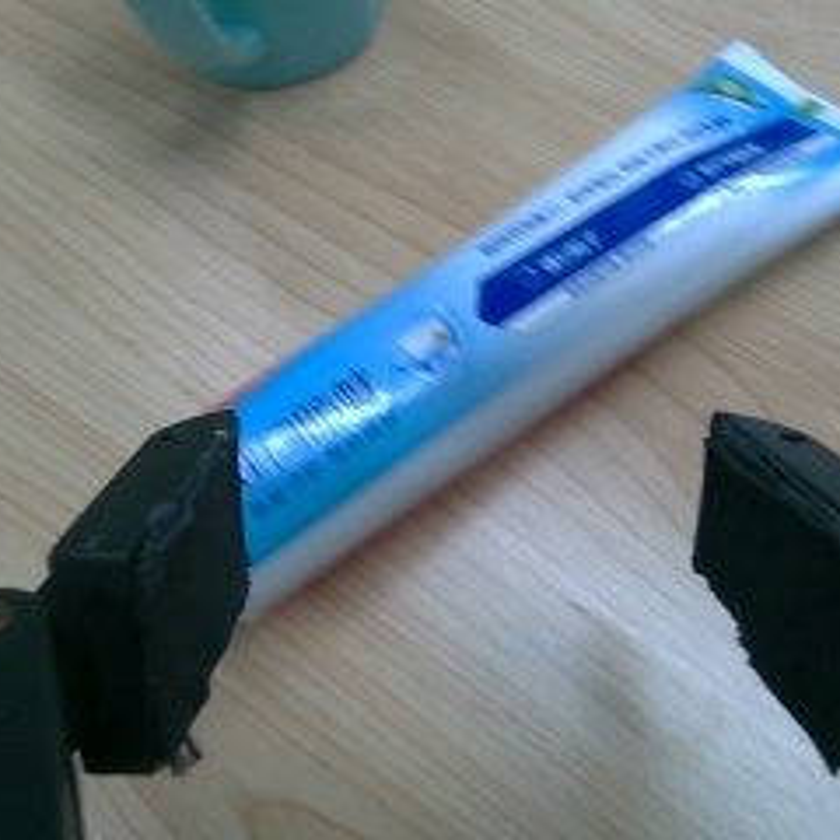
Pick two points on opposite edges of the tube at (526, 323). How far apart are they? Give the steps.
True size ≈ 3.8 cm
Opposite edges: (468, 238), (572, 391)
Size in pixels = √((572 - 468)² + (391 - 238)²) = 185 px
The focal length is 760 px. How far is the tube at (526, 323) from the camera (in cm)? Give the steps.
Distance from the camera = focal length · true size / size in pixels = 760 · 3.8 / 185 = 15.6 cm
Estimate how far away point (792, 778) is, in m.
0.132
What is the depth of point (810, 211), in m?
0.171
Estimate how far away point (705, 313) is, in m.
0.177
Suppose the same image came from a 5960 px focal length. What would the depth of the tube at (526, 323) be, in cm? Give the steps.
Distance from the camera = focal length · true size / size in pixels = 5960 · 3.8 / 185 = 122.4 cm
